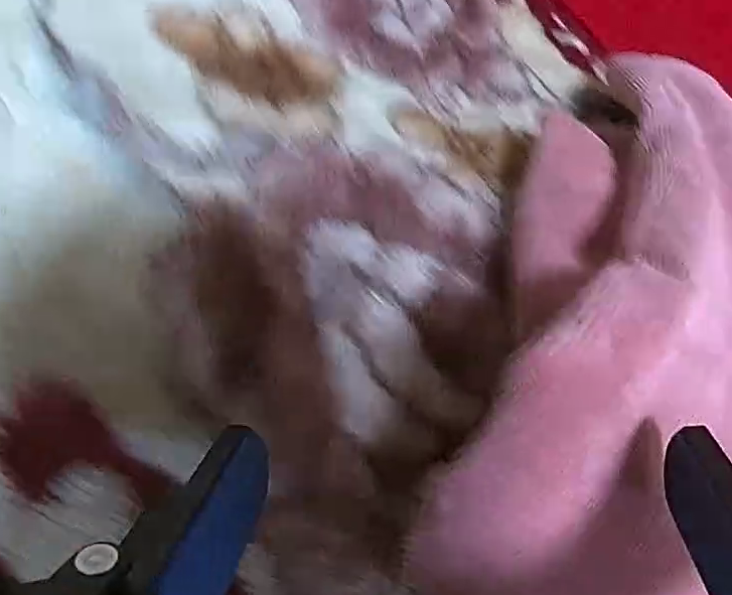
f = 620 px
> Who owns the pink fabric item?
The photo can't show who owns it, so I can't tell.
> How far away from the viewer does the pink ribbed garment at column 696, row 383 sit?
~13.6 cm
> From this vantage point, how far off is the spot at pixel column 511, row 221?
~20.7 cm
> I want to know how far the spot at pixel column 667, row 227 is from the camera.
~15.3 cm
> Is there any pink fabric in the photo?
Yes, there is pink fabric on the right side.
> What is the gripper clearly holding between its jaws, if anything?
Nothing clearly held; the jaws are open.
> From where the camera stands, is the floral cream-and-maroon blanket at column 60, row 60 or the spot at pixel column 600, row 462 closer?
the spot at pixel column 600, row 462
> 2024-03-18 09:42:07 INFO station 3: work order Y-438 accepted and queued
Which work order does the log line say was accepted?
Y-438
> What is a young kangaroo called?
A joey
